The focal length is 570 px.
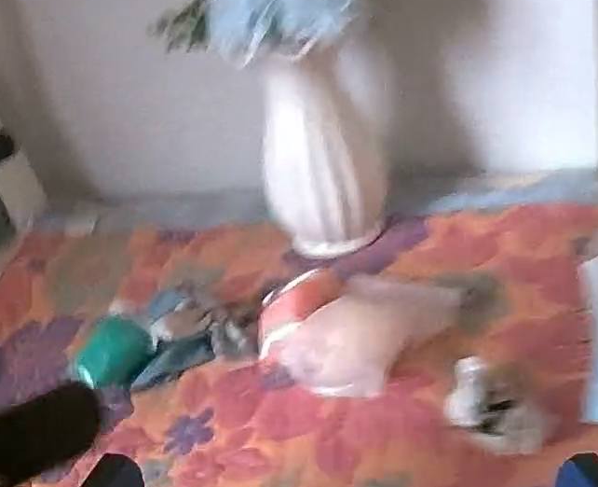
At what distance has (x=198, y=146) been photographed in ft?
1.909

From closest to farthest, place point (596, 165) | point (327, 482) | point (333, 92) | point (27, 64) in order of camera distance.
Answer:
point (327, 482) → point (333, 92) → point (596, 165) → point (27, 64)

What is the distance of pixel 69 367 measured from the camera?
1.381 feet

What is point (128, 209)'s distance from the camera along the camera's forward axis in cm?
60.3

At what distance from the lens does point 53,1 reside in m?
0.519

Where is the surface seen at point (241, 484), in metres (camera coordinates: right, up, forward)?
(-0.033, -0.132, 0.298)

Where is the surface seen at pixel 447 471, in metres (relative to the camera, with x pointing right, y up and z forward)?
(0.076, -0.117, 0.273)

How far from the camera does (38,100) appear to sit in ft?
1.956

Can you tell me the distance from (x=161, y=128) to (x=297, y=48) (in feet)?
0.853

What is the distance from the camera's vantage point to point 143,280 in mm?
493

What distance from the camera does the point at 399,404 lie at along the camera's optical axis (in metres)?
0.317

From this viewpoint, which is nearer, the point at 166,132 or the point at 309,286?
the point at 309,286

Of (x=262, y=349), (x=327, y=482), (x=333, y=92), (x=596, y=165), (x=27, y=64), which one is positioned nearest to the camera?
(x=327, y=482)

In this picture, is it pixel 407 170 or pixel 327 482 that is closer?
pixel 327 482

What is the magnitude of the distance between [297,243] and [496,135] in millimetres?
205

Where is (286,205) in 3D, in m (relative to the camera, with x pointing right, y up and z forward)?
(-0.010, 0.029, 0.437)

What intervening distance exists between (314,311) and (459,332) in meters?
0.094

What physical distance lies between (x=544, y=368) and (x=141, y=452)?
9.93 inches

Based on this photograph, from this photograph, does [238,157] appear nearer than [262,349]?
No

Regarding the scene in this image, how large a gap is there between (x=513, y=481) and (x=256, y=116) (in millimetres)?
404

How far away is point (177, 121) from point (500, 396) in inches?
16.72

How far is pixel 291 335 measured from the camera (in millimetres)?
333

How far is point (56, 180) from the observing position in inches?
25.97
